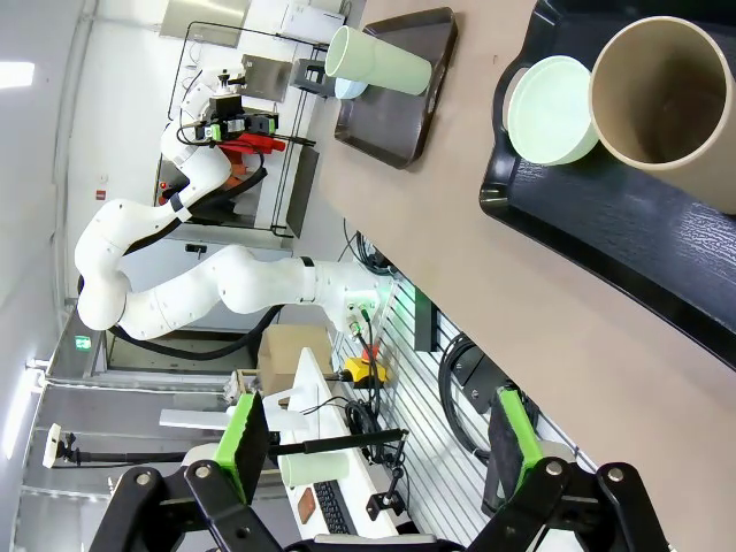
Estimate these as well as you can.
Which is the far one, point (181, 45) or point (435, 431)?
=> point (181, 45)
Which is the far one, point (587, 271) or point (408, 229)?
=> point (408, 229)
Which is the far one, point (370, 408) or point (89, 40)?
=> point (89, 40)
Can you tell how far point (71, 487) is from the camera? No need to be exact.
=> 232 cm
